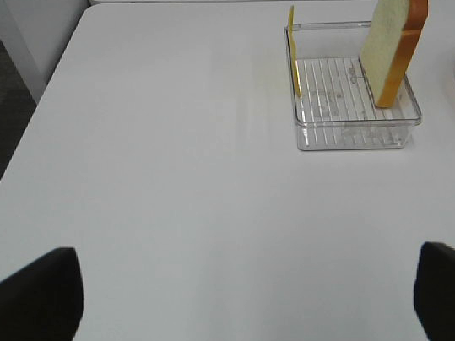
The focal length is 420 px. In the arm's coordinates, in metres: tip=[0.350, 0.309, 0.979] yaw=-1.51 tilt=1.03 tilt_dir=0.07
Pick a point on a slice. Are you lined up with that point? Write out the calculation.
Slice: pixel (400, 13)
Going straight down, the gripper lands: below the picture
Gap right in the picture ≈ 0.164 m
Gap up in the picture ≈ 0.354 m
Picture right, in the arm's axes = (cos(yaw), sin(yaw)) = (cos(-1.51), sin(-1.51)) = (0.061, -0.998)
Picture up, in the arm's axes = (-sin(yaw), cos(yaw)) = (0.998, 0.061)
Move = gap right · picture right + gap up · picture up = 0.164 · (0.061, -0.998) + 0.354 · (0.998, 0.061) = (0.363, -0.142) m
Goal = tip + move = (0.350, 0.309) + (0.363, -0.142) = (0.713, 0.167) m
Distance to move = √(0.363² + (-0.142)²) = 0.390 m
Lined up (within 0.02 m)? 0.390 ≥ 0.02, so no
